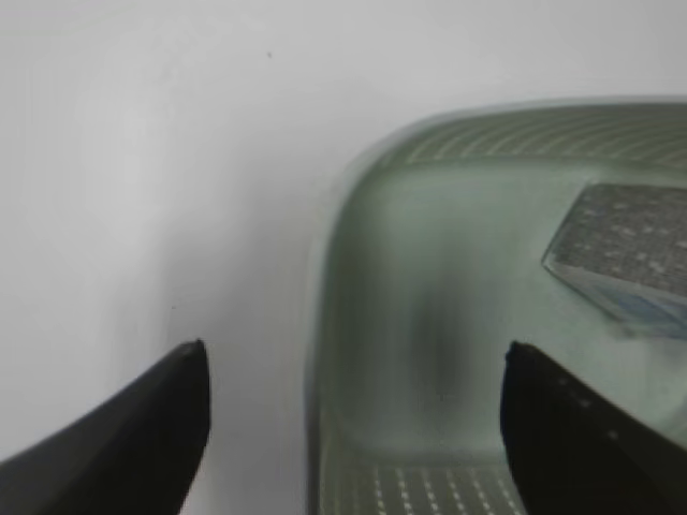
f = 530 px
The distance between the lens and point column 301, row 414 is twenty-one centimetres.
The distance between the lens and point column 381, row 246 is twenty centimetres.
The distance between the lens and point column 59, row 216 is seventeen centimetres.
The distance between the lens and point column 13, row 91 is sixteen centimetres.
The distance between the lens and point column 174, row 28 is seventeen centimetres.
The distance between the lens and point column 336, row 415 is twenty-one centimetres.
Point column 459, row 294 lies at roughly twenty-one centimetres from the camera.
The direct distance between point column 13, row 91 and point column 381, row 246 works out to thirteen centimetres.
